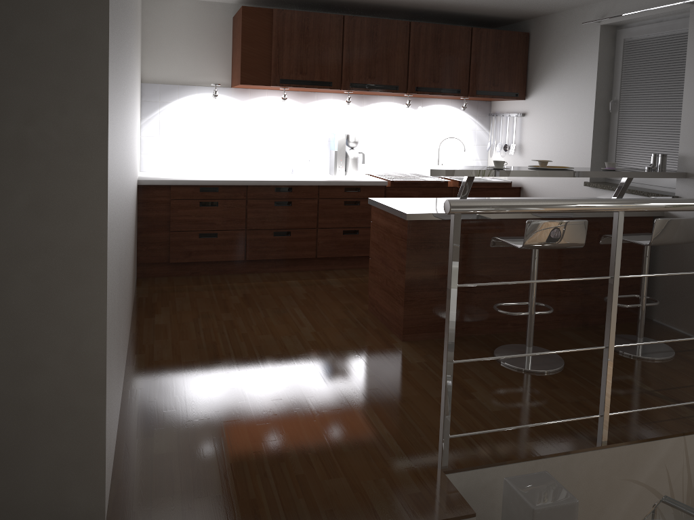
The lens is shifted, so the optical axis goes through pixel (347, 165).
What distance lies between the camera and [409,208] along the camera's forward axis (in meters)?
3.75

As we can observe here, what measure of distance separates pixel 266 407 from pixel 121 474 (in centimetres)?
71

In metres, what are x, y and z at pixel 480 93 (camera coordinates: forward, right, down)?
(5.53, 1.24, -0.67)

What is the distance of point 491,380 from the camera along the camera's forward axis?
3110mm

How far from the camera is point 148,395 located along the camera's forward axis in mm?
2800

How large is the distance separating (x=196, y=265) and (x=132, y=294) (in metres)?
0.96

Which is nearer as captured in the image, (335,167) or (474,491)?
(474,491)

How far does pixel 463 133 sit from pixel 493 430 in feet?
13.6

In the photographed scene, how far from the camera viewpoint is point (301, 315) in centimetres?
401

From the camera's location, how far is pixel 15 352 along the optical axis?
1.79 metres

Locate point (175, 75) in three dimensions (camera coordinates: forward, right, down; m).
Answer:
(5.30, -1.53, -0.80)

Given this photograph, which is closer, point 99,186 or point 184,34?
point 99,186

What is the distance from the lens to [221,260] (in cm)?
492

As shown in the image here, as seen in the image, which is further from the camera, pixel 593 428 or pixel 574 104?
pixel 574 104

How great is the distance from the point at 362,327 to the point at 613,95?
9.09 ft

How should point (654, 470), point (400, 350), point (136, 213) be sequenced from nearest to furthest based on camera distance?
1. point (654, 470)
2. point (400, 350)
3. point (136, 213)

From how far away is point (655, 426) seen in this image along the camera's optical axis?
2.68m

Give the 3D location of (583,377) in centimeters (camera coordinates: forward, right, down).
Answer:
(319, 127, 114)

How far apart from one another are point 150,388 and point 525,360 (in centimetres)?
200

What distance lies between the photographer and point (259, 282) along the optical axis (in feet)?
15.6

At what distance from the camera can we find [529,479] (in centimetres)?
220

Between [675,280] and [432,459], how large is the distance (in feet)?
8.36

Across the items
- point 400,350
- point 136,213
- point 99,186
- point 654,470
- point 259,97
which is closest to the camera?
point 99,186
